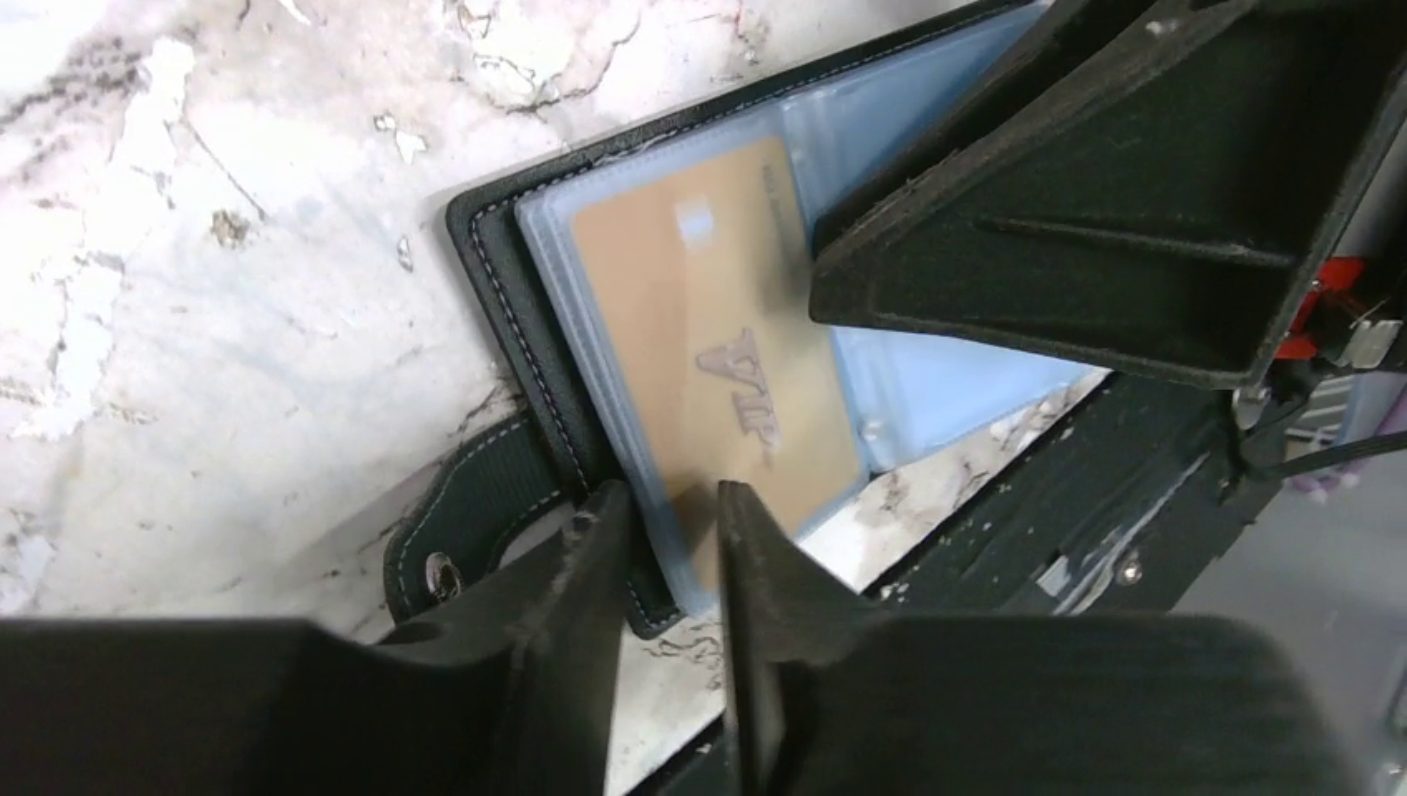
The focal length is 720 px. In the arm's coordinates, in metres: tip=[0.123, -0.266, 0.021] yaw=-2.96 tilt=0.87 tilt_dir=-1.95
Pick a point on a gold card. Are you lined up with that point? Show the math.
Gold card: pixel (691, 244)
Spot straight below the gripper: (671, 495)
Offset right in the image ≈ 0.004 m
Offset up in the image ≈ 0.052 m
Image right, in the arm's axes = (cos(yaw), sin(yaw)) = (cos(-2.96), sin(-2.96)) = (-0.984, -0.181)
Image up, in the arm's axes = (-sin(yaw), cos(yaw)) = (0.181, -0.984)
Move = offset right × image right + offset up × image up = 0.004 × (-0.984, -0.181) + 0.052 × (0.181, -0.984) = (0.005, -0.052) m
Target = tip + move = (0.123, -0.266) + (0.005, -0.052) = (0.128, -0.318) m
Distance to move = √(0.005² + (-0.052)²) = 0.052 m
Lined up (within 0.02 m)? 0.052 ≥ 0.02, so no
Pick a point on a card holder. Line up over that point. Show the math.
Card holder: pixel (545, 451)
Spot straight below the gripper: (671, 495)
Offset right in the image ≈ -0.024 m
Offset up in the image ≈ 0.012 m
Image right, in the arm's axes = (cos(yaw), sin(yaw)) = (cos(-2.96), sin(-2.96)) = (-0.984, -0.181)
Image up, in the arm's axes = (-sin(yaw), cos(yaw)) = (0.181, -0.984)
Move = offset right × image right + offset up × image up = -0.024 × (-0.984, -0.181) + 0.012 × (0.181, -0.984) = (0.026, -0.007) m
Target = tip + move = (0.123, -0.266) + (0.026, -0.007) = (0.149, -0.273) m
Distance to move = √(0.026² + (-0.007)²) = 0.027 m
Lined up already (within 0.02 m)? 0.027 ≥ 0.02, so no
